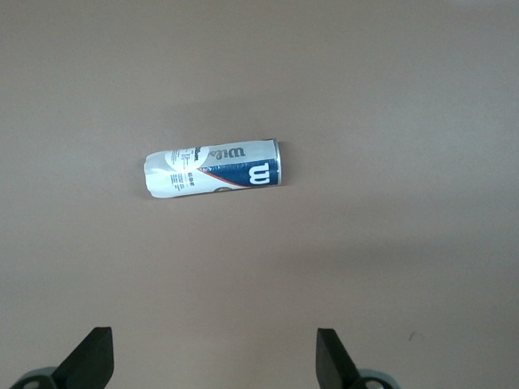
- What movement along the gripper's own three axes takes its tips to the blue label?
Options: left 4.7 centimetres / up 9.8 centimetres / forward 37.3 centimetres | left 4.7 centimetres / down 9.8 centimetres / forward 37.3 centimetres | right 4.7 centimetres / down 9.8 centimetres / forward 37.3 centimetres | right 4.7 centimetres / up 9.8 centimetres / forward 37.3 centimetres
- right 4.7 centimetres / up 9.8 centimetres / forward 37.3 centimetres
